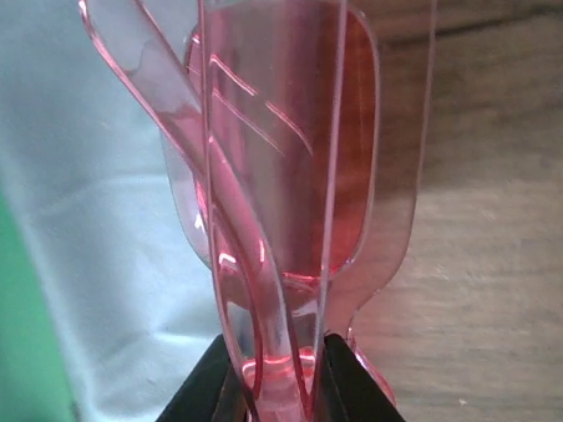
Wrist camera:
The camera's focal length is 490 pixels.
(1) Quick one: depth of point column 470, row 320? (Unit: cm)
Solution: About 12.9 centimetres.
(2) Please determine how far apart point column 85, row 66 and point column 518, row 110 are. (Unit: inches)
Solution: About 4.0 inches.
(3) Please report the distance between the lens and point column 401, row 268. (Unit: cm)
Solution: About 12.7 centimetres.
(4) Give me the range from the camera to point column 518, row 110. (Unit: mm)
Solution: About 103 millimetres.
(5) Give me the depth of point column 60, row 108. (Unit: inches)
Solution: About 4.8 inches.
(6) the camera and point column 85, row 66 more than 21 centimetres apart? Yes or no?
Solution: No.
